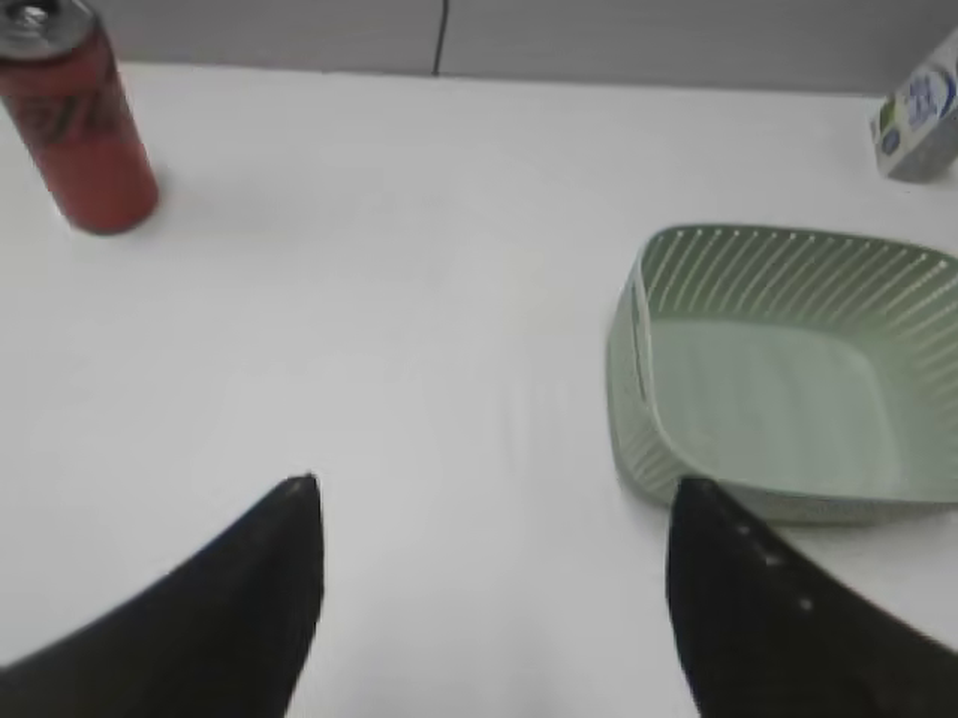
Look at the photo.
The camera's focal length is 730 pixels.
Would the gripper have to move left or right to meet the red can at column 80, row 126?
left
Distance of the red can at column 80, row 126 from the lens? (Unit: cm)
41.3
